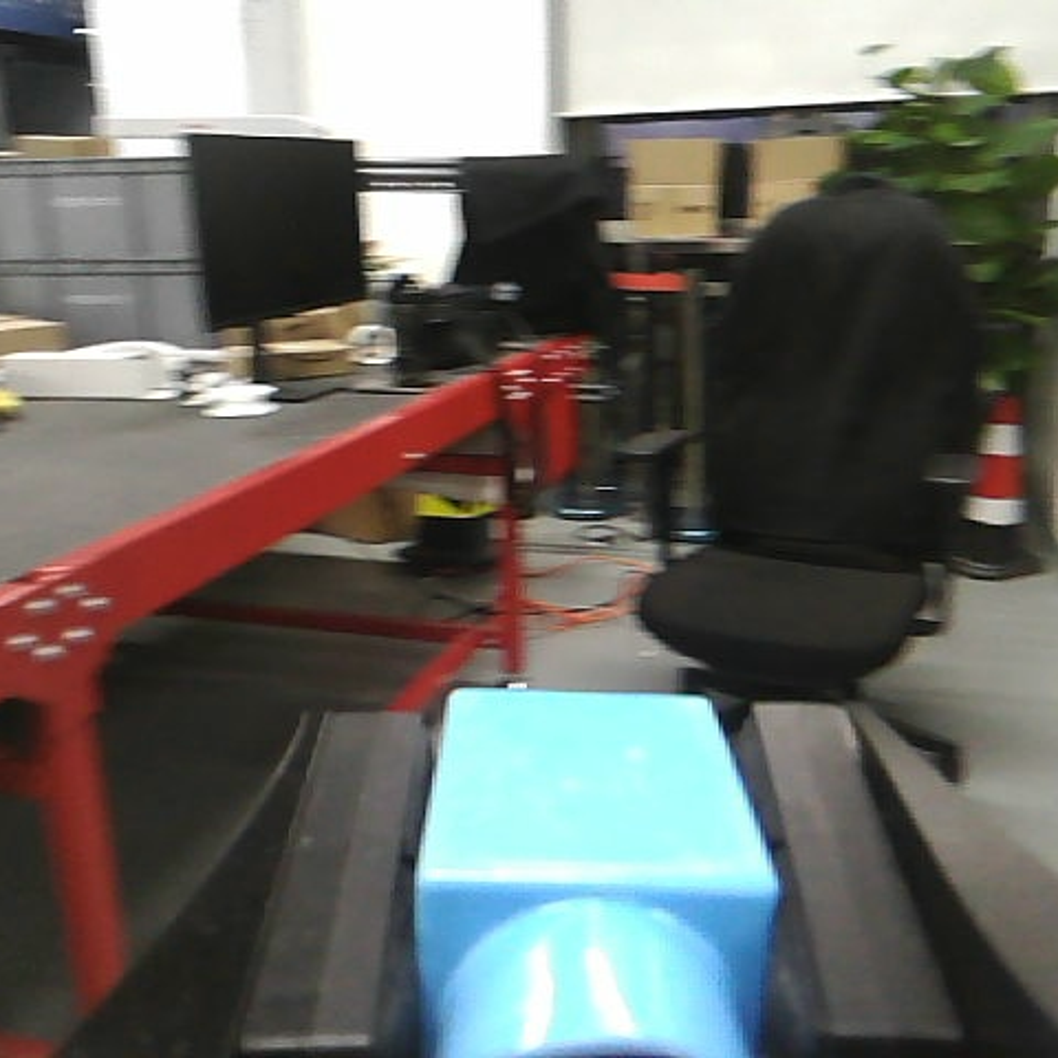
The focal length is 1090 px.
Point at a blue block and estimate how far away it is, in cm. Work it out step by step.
Pixel: (594, 825)
Opposite edges: (415, 872), (779, 872)
Size in the image = 779 - 415 = 364 px
True size ~ 2.8 cm
Depth = focal length * true size / size in the image = 1090 * 2.8 / 364 = 8.4 cm
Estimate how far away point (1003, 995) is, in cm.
6.9
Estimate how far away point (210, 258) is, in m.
1.76
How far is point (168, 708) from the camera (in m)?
2.37
